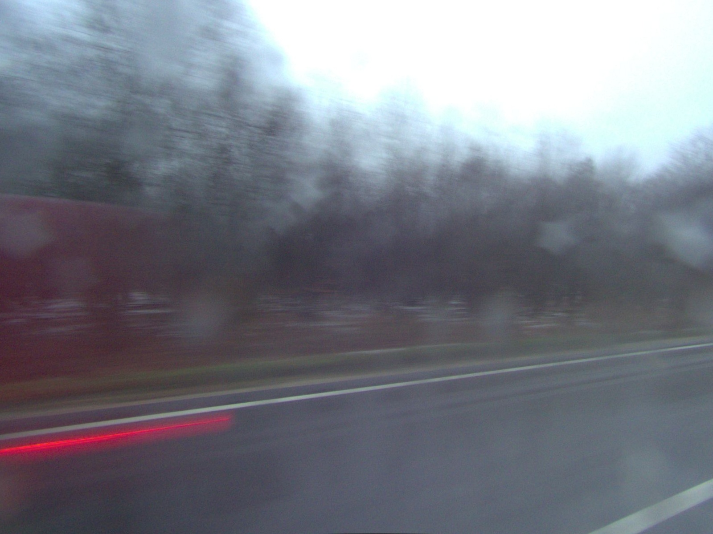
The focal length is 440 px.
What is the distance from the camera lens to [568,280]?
17.4 m

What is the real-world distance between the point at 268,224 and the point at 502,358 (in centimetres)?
653

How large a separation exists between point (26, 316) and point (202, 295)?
652mm

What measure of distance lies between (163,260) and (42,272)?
1.45 feet

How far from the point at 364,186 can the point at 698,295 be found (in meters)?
27.0

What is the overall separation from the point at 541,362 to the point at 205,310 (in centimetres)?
644

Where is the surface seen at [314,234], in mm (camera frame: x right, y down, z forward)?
(-1504, -1129, 15965)

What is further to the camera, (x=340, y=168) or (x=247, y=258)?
(x=340, y=168)

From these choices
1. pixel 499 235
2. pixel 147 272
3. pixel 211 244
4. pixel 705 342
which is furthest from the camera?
pixel 499 235

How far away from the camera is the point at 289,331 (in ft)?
7.52

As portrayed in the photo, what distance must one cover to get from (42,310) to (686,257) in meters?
33.2

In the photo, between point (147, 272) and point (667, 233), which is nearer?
point (147, 272)

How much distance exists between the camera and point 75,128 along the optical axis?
5.66ft

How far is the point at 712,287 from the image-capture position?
2578cm

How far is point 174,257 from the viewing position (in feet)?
6.89

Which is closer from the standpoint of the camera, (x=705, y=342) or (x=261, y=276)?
(x=261, y=276)

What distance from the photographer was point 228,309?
2.15 metres

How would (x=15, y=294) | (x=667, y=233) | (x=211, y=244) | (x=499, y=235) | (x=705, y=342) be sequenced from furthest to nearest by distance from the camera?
(x=667, y=233) → (x=499, y=235) → (x=705, y=342) → (x=211, y=244) → (x=15, y=294)

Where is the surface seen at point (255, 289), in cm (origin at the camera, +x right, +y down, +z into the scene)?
(-51, 11, 224)

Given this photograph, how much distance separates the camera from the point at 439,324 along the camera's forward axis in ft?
46.7

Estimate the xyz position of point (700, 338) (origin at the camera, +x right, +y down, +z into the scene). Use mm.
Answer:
(7807, 1559, 9529)

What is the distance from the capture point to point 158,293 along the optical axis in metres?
2.03

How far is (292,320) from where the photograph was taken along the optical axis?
2220mm
